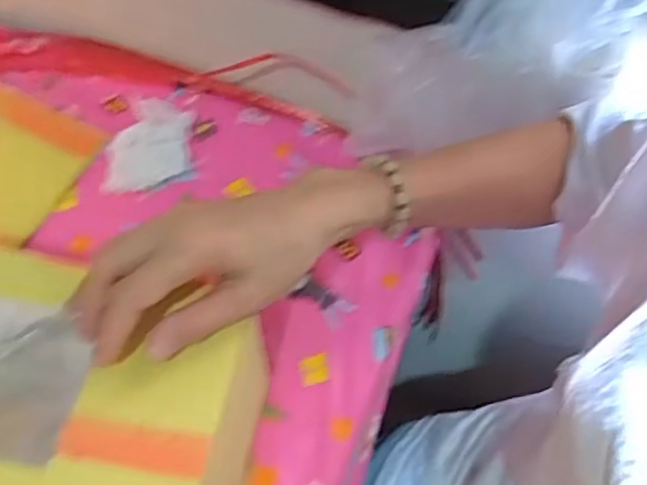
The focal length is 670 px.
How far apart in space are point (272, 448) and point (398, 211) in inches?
7.82

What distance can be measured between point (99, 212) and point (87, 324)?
0.204 meters

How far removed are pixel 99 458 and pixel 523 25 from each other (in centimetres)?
37.8

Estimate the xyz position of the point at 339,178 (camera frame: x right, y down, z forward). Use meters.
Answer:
(0.009, -0.038, 0.393)

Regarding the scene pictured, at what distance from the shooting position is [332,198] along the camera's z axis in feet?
1.252

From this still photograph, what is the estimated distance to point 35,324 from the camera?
15.19 inches

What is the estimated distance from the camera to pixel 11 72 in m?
0.623

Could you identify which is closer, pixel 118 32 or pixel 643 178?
pixel 643 178

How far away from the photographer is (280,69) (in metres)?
0.587

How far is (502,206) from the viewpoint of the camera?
1.420 feet

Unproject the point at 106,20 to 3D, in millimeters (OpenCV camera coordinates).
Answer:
(-208, -212, 640)

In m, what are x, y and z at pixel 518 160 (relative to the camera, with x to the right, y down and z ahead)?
(0.125, -0.053, 0.428)

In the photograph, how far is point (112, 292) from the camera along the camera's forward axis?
13.83 inches

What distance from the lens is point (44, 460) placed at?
0.349 m

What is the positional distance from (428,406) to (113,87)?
661mm

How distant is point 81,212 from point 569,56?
399 millimetres

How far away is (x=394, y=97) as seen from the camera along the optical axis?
1.598 ft

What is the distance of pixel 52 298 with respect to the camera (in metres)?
0.395

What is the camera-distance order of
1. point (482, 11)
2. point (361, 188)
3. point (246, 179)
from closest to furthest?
point (361, 188), point (482, 11), point (246, 179)

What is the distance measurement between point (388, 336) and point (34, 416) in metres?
0.261

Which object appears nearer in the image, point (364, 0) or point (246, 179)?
point (364, 0)

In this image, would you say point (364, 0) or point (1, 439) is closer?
point (1, 439)

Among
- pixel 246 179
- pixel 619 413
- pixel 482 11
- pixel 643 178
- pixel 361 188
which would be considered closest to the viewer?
pixel 619 413
